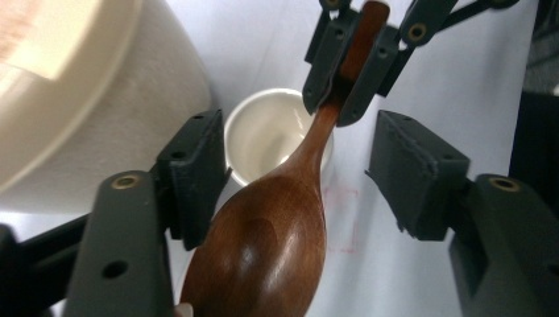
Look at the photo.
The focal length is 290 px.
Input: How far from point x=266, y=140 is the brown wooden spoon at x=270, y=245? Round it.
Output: 11 centimetres
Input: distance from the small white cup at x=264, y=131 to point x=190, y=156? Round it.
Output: 11 centimetres
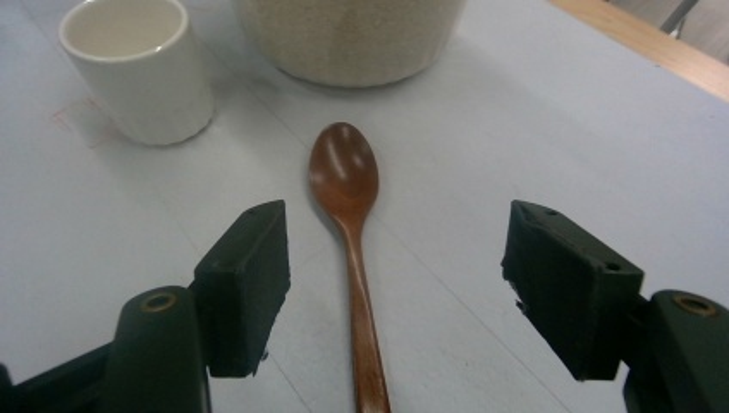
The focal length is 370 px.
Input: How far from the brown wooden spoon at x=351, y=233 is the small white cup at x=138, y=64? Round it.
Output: 14 centimetres
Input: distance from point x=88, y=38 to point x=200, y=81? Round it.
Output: 6 centimetres
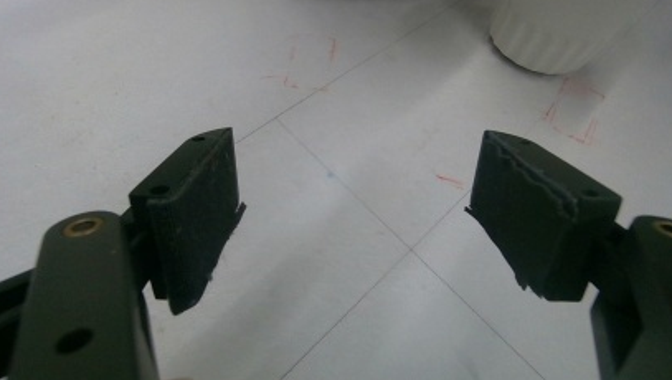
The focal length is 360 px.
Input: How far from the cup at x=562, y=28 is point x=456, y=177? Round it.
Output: 9 centimetres
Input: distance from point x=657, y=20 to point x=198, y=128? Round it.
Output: 31 centimetres
